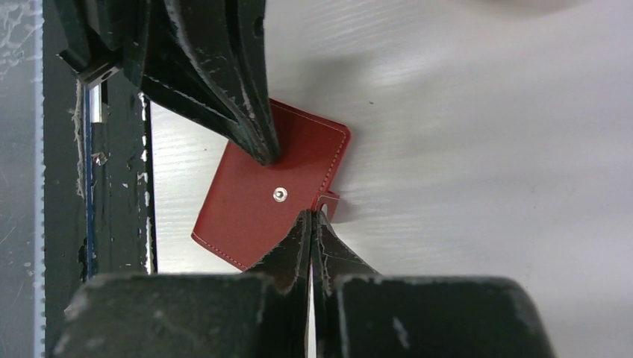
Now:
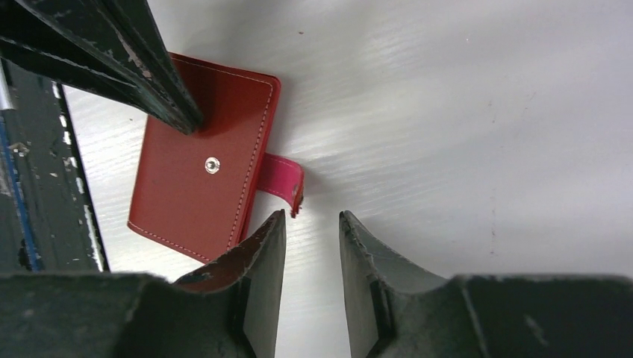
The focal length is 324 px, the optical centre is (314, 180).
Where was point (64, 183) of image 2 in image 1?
[133, 194]
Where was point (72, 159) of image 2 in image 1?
[144, 174]
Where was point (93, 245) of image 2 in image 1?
[147, 254]
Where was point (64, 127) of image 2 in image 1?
[144, 146]
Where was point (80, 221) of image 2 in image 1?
[140, 231]
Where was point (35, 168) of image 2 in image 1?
[110, 176]
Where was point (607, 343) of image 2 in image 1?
on the gripper
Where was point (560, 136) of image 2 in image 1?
[595, 231]
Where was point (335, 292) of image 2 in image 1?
hidden
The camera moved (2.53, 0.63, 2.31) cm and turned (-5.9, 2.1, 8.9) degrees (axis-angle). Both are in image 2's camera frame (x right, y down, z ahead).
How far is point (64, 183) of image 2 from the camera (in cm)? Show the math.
Match in image 1: (133, 194)
Lens distortion: small
Corrected for the turn = (133, 194) rotated by (5.9, -2.1, -8.9) degrees = (120, 190)
Shift in x = 120 − 64 = 56 px
Pixels from centre = 120 − 314 = -194 px
Depth = (focal length × move right − pixels from centre × move ahead) / shift = (324 × 2.53 − (-194) × 2.31) / 56 = (819.72 − (-448.14)) / 56 = 1267.86 / 56 = 22.6 cm
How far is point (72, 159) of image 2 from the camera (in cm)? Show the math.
Match in image 1: (144, 174)
Lens distortion: small
Corrected for the turn = (144, 174) rotated by (5.9, -2.1, -8.9) degrees = (127, 168)
Shift in x = 127 − 72 = 55 px
Pixels from centre = 127 − 314 = -187 px
Depth = (focal length × move right − pixels from centre × move ahead) / shift = (324 × 2.53 − (-187) × 2.31) / 55 = (819.72 − (-431.97)) / 55 = 1251.69 / 55 = 22.8 cm
